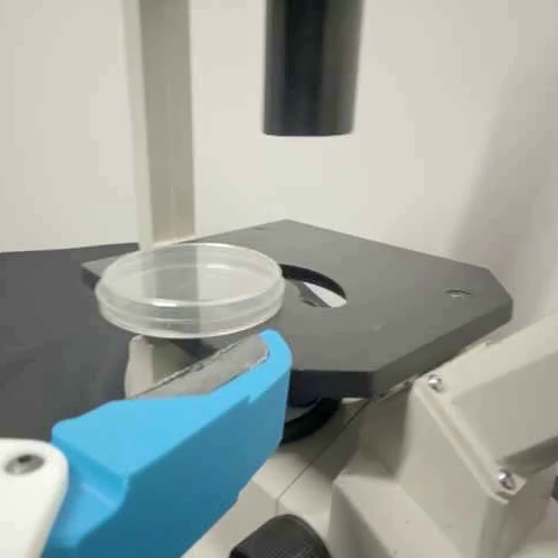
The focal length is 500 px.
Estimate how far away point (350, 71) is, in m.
0.221
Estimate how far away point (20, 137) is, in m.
0.896
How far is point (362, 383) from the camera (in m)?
0.185
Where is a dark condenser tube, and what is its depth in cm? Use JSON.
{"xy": [312, 49], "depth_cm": 21.3}
